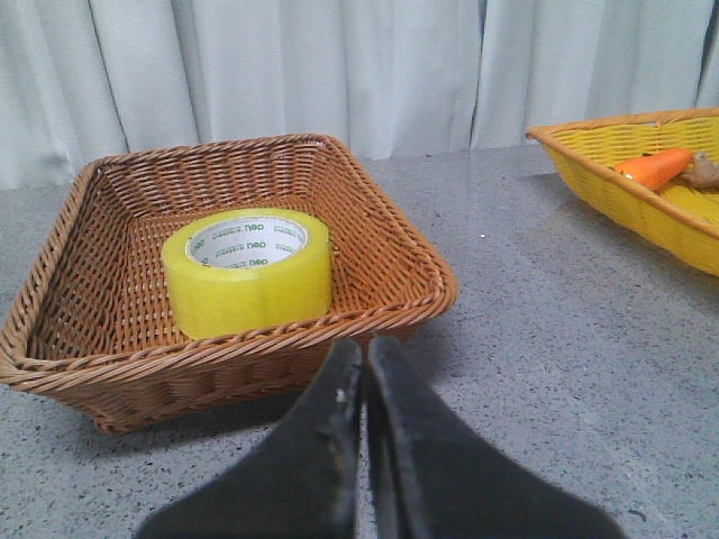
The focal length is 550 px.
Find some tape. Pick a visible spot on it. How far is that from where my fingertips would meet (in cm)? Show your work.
Where the fingertips would meet: at (358, 404), depth: about 11.6 cm
Tape: at (240, 285), depth: about 32.4 cm
Ahead = object depth - fingertip depth = 32.4 - 11.6 = 20.8 cm
Right of the fingertips: about -6.9 cm
Down from the fingertips: about -1.0 cm
Straight-line distance = sqrt(ahead^2 + right^2 + down^2) = sqrt(20.8^2 + (-6.9)^2 + (-1.0)^2) = 21.9 cm
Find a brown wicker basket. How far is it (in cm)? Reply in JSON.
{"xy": [91, 339], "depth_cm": 34.8}
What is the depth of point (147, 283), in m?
0.426
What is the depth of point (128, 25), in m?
0.575
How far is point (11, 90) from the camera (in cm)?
59.5
